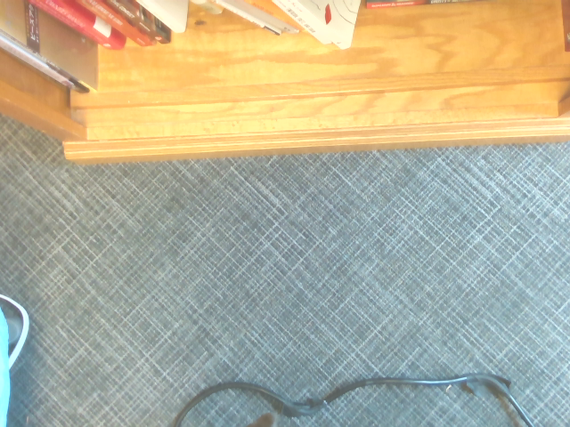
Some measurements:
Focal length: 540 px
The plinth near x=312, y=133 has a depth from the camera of 85.9 centimeters.
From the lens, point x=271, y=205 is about 103.5 centimeters away.
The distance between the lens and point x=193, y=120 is 86.6 centimeters.
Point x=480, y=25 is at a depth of 83.2 centimeters.
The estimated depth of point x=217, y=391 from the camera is 101.8 centimeters.
